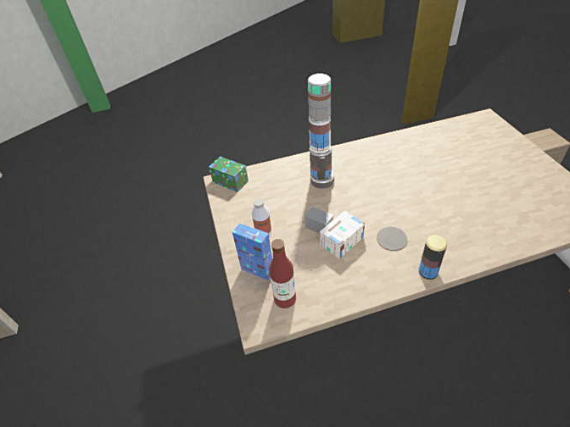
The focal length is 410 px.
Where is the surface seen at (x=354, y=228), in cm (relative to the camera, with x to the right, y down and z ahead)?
(20.3, 4.3, 117.3)

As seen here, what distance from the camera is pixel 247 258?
112.2 cm

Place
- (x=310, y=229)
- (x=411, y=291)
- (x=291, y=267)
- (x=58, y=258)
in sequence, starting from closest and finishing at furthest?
(x=291, y=267), (x=411, y=291), (x=310, y=229), (x=58, y=258)

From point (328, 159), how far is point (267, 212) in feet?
0.93

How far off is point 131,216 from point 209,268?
66.6 centimetres

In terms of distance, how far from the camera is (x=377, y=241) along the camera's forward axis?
3.973 feet

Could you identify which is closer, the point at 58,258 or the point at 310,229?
the point at 310,229

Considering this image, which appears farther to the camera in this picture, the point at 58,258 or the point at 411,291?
the point at 58,258

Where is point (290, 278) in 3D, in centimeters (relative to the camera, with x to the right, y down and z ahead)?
(1.4, 15.8, 100.2)

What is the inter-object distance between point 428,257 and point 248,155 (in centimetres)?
193.6

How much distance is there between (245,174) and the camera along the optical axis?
4.631 feet

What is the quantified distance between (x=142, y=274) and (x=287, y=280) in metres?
1.39

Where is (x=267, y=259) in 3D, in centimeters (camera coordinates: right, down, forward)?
(-4.6, 12.3, 110.0)

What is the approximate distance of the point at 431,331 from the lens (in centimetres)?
182.0

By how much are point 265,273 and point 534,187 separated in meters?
0.94

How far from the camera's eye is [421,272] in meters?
1.10

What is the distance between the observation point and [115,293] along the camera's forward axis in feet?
6.88

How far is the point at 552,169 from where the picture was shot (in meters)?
1.37

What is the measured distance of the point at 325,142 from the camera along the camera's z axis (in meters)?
1.26

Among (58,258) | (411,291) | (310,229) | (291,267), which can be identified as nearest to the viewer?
(291,267)

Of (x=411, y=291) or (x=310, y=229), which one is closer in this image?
(x=411, y=291)

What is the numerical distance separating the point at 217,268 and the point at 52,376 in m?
0.84

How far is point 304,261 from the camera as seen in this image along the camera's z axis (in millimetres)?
1185
